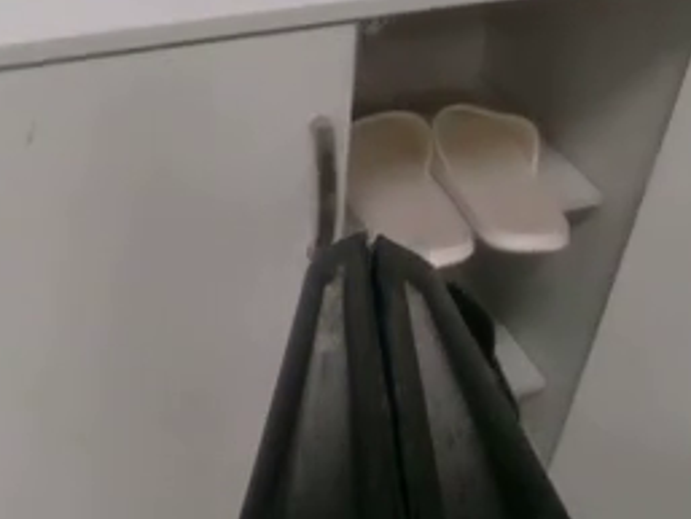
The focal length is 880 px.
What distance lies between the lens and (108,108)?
0.384 metres

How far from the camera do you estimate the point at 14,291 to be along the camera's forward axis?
42.2 centimetres

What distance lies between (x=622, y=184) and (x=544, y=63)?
0.128 m

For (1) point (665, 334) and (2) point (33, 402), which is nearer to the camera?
(2) point (33, 402)

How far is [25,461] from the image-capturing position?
50.0cm

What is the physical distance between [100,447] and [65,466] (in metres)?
0.024

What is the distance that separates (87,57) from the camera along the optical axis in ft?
1.207

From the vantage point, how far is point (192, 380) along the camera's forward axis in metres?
0.514

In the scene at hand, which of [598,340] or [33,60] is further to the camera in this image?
[598,340]

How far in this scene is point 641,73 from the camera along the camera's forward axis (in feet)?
1.928

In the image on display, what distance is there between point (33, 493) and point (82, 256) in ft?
0.594

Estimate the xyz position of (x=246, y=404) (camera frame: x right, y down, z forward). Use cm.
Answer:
(-6.3, 9.1, 54.7)

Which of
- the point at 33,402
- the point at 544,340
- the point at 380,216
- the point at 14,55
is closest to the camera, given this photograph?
the point at 14,55

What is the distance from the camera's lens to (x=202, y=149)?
0.417 metres

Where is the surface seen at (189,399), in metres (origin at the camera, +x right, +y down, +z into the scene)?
(-0.094, 0.084, 0.525)

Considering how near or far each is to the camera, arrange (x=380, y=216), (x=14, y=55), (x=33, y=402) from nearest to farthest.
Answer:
1. (x=14, y=55)
2. (x=33, y=402)
3. (x=380, y=216)

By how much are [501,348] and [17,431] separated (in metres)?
0.458

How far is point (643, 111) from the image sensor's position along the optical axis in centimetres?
59.1

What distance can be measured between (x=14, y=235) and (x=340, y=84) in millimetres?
169

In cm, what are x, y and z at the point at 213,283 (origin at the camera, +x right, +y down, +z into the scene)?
(-7.1, 1.3, 47.3)

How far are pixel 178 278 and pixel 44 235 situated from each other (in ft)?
0.256

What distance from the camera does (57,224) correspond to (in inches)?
16.14

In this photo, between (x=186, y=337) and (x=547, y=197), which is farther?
(x=547, y=197)
